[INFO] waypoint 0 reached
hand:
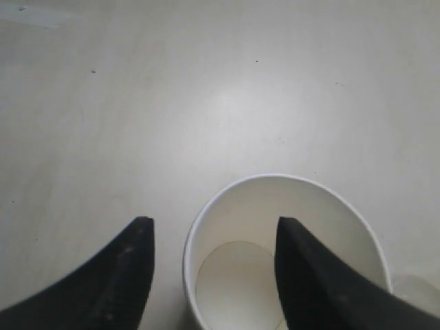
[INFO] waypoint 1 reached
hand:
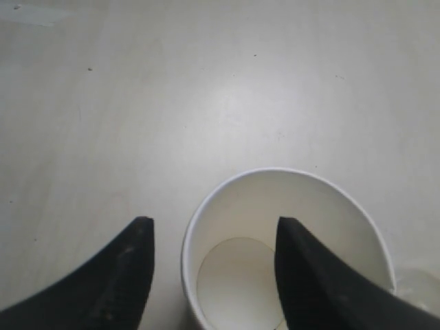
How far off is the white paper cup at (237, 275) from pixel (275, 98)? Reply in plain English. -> My estimate is 13.6 cm.
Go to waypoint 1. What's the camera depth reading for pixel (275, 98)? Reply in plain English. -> Around 26.3 cm.
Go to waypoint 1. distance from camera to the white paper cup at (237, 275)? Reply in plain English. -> Depth: 19.1 cm.
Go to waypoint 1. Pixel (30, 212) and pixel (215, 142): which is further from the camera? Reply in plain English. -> It would be pixel (215, 142).
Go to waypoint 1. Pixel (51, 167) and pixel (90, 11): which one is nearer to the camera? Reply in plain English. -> Going with pixel (51, 167).
